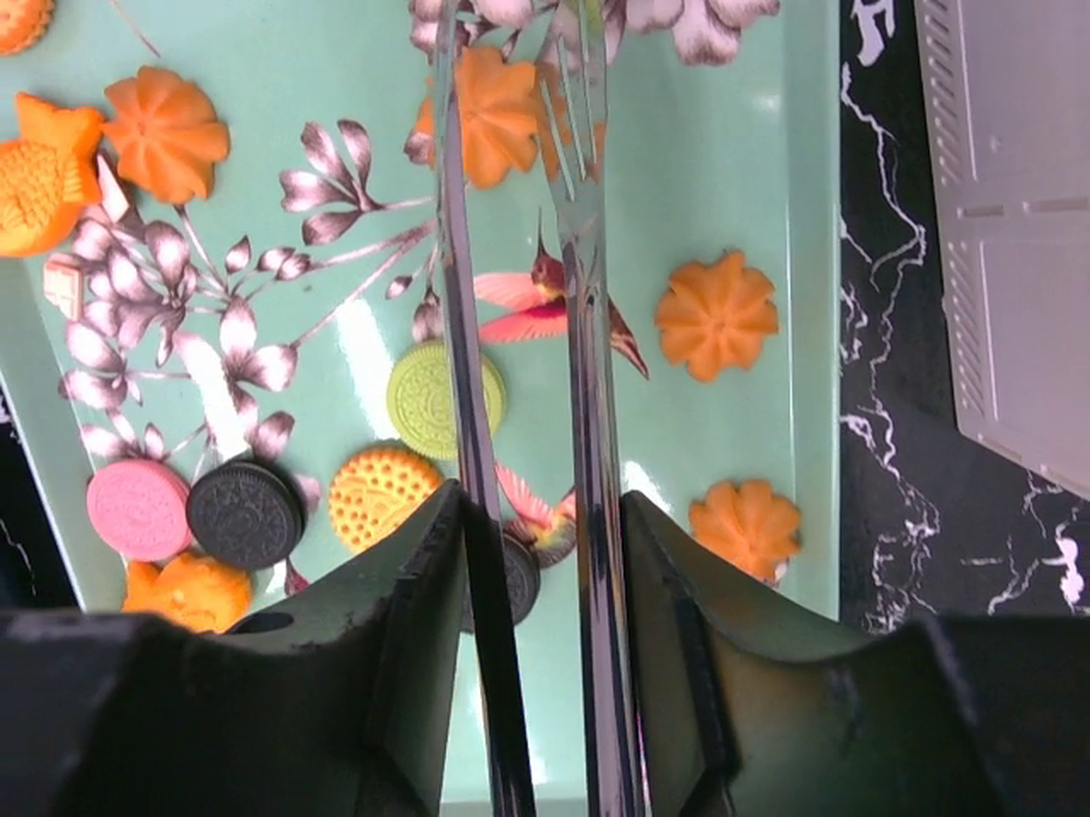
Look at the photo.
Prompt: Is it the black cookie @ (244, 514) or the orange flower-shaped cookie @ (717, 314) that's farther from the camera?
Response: the black cookie

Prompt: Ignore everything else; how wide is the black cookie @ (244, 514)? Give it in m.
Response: 0.04 metres

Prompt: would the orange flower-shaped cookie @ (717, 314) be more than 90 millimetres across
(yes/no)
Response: no

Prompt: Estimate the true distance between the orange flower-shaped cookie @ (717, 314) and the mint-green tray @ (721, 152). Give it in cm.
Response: 5 centimetres

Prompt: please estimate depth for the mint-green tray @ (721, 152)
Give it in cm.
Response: 22 centimetres

